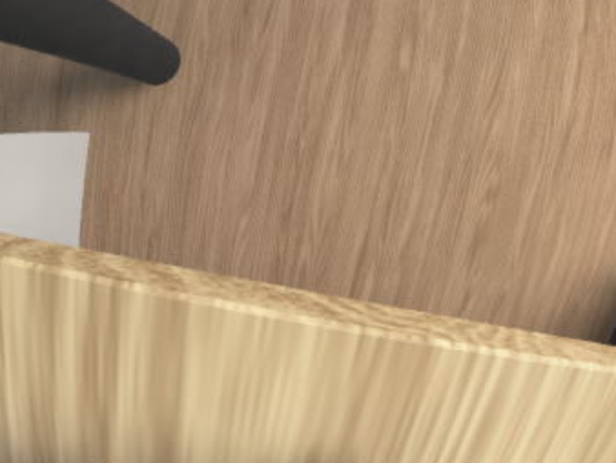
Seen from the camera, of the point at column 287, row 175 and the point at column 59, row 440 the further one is the point at column 287, row 175.
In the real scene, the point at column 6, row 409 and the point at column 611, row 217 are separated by 41.1in, point to point.
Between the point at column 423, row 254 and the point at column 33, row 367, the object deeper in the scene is the point at column 423, row 254.
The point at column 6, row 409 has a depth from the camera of 6.1in.
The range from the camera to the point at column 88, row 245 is 33.9in.
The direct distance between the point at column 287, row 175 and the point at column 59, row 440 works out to 27.9in.
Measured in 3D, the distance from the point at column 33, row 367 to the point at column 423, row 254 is 31.0in.
